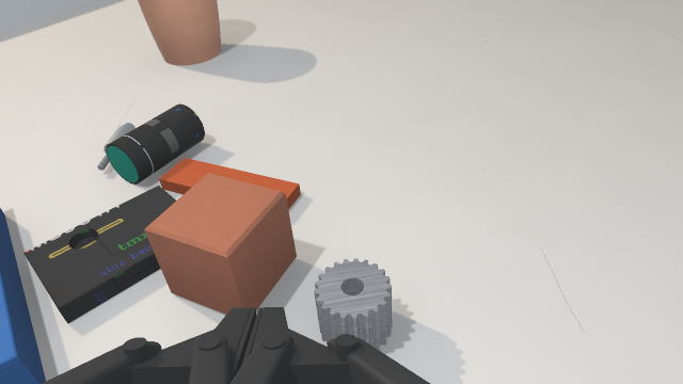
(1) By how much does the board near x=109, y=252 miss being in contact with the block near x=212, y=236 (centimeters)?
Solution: 0.7 centimeters
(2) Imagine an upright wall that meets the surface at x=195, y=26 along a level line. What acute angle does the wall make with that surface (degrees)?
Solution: 6 deg
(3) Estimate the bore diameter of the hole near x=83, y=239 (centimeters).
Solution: 1.3 centimeters
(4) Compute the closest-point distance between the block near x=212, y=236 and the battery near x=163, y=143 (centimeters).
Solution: 6.8 centimeters
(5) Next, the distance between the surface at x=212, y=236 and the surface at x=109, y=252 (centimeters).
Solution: 7.0 centimeters
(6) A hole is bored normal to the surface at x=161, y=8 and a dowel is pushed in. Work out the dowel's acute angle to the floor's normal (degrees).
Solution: 87 deg
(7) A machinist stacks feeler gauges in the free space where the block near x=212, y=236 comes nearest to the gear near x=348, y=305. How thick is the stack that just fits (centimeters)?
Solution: 2.6 centimeters
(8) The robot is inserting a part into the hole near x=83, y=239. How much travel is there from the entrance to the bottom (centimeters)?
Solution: 0.5 centimeters
